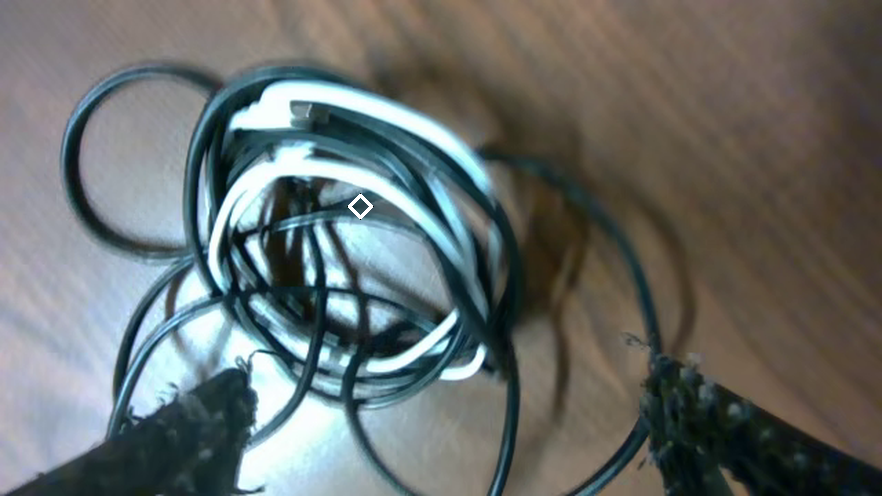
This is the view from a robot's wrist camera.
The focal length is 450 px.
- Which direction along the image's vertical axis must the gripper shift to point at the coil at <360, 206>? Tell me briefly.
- Up, in its own frame.
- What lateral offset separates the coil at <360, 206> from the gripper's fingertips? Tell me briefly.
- 3.1 centimetres left.
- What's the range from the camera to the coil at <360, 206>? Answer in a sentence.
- I'd say 17.7 centimetres.
